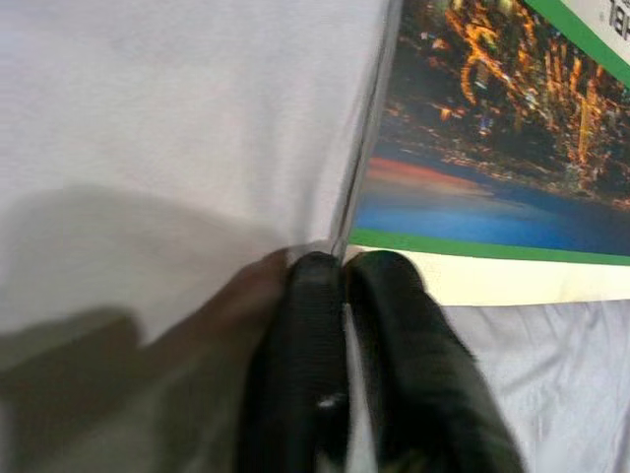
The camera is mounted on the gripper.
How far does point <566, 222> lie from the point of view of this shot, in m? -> 0.156 m
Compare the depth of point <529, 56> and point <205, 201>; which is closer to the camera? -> Point <205, 201>
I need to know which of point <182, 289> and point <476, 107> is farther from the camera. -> Point <476, 107>
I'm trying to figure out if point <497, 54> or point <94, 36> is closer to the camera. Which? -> Point <94, 36>
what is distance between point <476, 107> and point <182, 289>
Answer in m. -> 0.096 m
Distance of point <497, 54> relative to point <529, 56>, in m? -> 0.017 m
